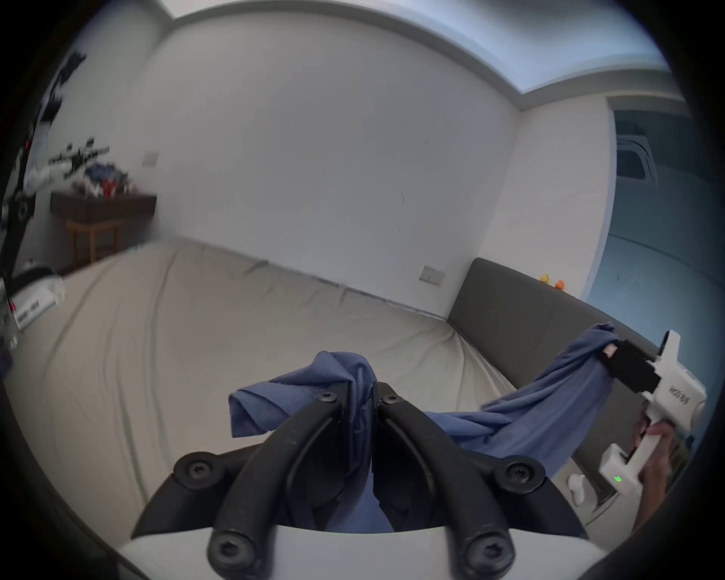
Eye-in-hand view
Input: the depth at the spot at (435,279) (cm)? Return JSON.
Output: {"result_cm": 139.4}
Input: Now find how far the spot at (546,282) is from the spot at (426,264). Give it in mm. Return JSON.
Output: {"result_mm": 745}
